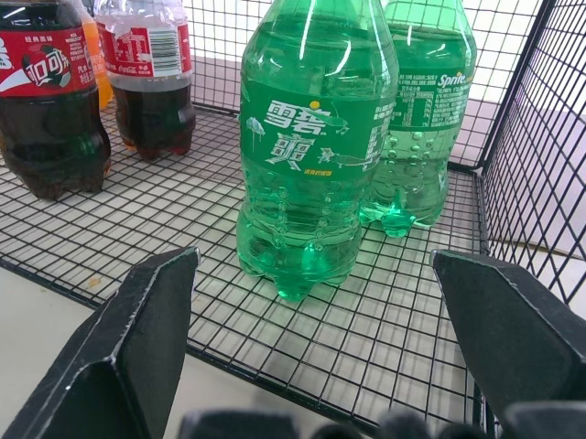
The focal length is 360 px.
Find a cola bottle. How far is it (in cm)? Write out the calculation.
Pixel: (143, 34)
Endpoints: (111, 82), (190, 69)
Size in the image = √((190 - 111)² + (82 - 69)²) = 80 px
Actual size ≈ 5.9 cm
Distance from the camera = focal length × actual size / size in the image = 360 × 5.9 / 80 = 26.6 cm
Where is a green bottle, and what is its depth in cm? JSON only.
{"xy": [320, 69], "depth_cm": 12.6}
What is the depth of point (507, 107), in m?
0.30
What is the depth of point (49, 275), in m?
0.19
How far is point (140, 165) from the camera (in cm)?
30.0
